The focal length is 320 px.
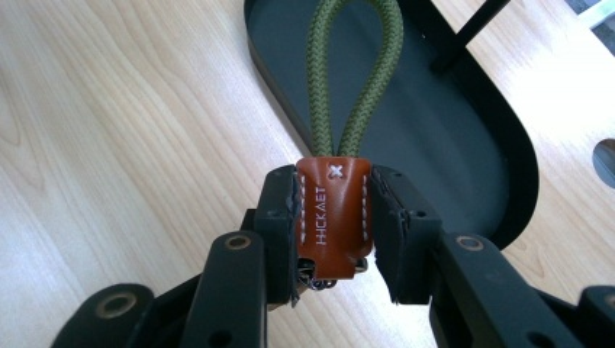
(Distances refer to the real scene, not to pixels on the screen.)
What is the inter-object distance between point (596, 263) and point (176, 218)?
347mm

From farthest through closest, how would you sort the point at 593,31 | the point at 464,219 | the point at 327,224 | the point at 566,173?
1. the point at 593,31
2. the point at 566,173
3. the point at 464,219
4. the point at 327,224

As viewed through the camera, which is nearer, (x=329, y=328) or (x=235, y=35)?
(x=329, y=328)

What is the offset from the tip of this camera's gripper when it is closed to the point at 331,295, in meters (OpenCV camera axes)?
(0.010, 0.085, 0.124)

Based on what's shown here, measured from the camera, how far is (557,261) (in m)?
0.261

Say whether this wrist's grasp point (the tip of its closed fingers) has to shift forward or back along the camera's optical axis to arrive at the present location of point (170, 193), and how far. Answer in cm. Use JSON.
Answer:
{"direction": "forward", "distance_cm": 12.6}

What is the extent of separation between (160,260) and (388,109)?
0.217 meters

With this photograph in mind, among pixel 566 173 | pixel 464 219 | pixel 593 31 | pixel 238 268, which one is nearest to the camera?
pixel 238 268

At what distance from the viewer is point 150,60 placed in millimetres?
259

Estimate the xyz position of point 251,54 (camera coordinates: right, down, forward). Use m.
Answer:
(-0.046, -0.100, 0.264)

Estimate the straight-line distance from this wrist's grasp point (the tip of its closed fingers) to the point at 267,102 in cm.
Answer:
16.9

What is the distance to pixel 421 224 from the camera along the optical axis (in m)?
0.072

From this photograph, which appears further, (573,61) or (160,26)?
(573,61)

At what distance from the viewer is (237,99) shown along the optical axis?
26.0 centimetres

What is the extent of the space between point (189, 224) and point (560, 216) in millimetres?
309

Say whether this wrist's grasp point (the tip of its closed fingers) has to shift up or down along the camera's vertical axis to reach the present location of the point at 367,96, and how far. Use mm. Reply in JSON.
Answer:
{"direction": "up", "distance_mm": 30}

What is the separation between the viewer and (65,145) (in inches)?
9.34

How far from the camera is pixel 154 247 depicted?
22.9 cm

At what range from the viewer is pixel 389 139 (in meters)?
0.266

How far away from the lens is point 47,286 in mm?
216

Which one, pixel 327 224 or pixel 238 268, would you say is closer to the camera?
pixel 238 268

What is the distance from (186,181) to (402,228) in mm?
203

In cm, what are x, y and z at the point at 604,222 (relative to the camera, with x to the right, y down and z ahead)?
(25.9, 4.3, 27.4)

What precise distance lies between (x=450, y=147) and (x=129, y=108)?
26.6cm

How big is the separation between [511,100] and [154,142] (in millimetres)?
314

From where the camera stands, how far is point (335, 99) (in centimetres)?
27.0

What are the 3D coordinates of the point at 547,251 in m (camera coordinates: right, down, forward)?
(0.202, 0.065, 0.262)
